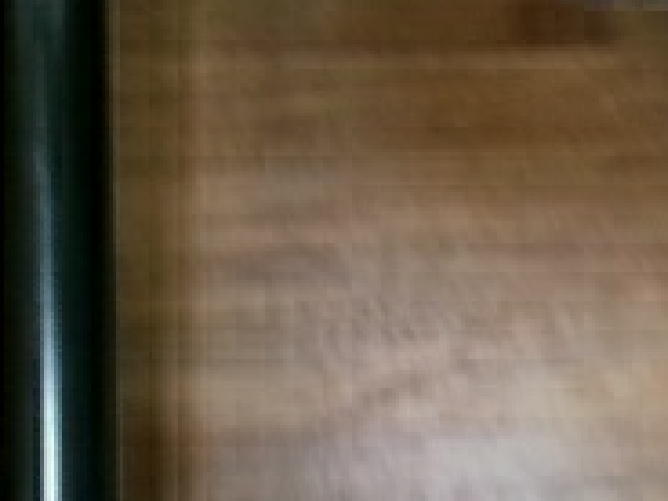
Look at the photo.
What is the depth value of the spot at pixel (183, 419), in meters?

Approx. 0.267m.

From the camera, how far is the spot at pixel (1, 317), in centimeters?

Approx. 20.3cm.

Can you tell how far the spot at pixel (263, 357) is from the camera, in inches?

Approx. 10.5in.

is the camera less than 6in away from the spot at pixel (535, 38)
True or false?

False.

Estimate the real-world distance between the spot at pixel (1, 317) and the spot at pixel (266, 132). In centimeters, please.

Approx. 9.1cm.

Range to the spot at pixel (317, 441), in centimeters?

Approx. 26.2cm.

